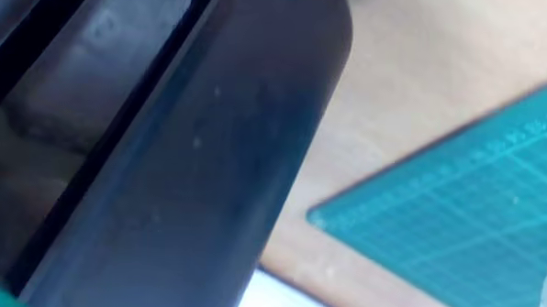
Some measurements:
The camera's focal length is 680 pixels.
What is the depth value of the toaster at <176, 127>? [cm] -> around 21.7 centimeters
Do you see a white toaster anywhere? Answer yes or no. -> no
